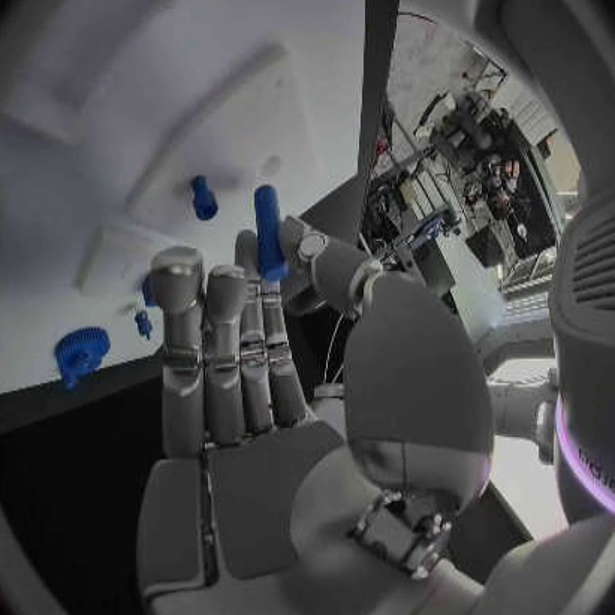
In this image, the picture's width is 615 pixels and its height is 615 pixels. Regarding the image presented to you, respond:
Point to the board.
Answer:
(106, 129)

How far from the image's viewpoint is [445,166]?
2.124m

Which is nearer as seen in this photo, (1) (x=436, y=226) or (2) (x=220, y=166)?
(2) (x=220, y=166)

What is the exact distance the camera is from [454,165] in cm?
161.2

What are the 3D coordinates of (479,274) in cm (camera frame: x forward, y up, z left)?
(252.3, 42.9, -278.8)

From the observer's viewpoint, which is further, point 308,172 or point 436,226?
point 436,226

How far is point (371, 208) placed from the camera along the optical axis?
3.947 ft

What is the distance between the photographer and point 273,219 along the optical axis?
122mm

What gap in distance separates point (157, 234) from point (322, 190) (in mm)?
170

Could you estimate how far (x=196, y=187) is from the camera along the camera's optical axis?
0.323ft

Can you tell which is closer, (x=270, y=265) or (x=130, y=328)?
(x=270, y=265)

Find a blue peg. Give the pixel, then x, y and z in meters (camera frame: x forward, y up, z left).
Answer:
(268, 232), at (0.119, 0.037, 0.024)

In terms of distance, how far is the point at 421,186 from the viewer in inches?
88.94

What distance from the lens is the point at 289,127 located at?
114 mm

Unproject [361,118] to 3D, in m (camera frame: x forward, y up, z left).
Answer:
(0.146, 0.136, -0.048)

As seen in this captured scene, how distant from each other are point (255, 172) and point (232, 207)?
0.100ft

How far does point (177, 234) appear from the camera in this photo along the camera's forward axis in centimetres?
13.0

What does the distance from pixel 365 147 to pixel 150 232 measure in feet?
0.695

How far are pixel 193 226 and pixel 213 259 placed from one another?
0.061m
